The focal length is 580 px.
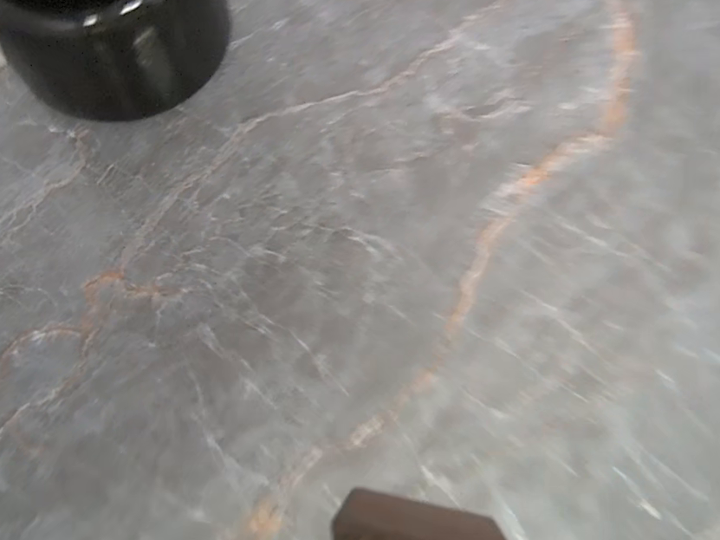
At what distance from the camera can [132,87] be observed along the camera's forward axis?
0.234m

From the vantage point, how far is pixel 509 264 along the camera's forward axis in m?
0.231

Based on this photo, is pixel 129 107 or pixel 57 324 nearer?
pixel 57 324

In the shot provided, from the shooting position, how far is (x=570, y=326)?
222 mm

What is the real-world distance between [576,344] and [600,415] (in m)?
0.026

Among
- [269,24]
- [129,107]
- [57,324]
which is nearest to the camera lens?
[57,324]

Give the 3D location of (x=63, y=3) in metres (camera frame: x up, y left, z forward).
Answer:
(0.082, 0.097, 0.206)

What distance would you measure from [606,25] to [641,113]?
48 millimetres

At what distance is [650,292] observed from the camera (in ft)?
0.743

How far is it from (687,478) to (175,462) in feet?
0.598

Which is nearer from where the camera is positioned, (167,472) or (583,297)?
(167,472)

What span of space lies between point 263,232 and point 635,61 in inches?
7.36

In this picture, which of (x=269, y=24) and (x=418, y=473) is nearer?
(x=418, y=473)

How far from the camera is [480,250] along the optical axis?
23.3 cm

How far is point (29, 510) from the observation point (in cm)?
20.1

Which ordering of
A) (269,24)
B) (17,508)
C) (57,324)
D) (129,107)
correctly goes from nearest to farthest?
(17,508), (57,324), (129,107), (269,24)

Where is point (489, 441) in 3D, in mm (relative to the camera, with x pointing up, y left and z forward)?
(-58, -48, 207)

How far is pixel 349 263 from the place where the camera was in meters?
0.231

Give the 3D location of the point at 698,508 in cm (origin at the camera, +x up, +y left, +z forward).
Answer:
(-8.0, -12.2, 19.7)

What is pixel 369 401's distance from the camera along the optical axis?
0.696ft

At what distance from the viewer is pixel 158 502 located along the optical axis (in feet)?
0.660

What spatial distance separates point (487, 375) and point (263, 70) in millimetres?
156

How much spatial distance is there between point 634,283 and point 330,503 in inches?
5.61
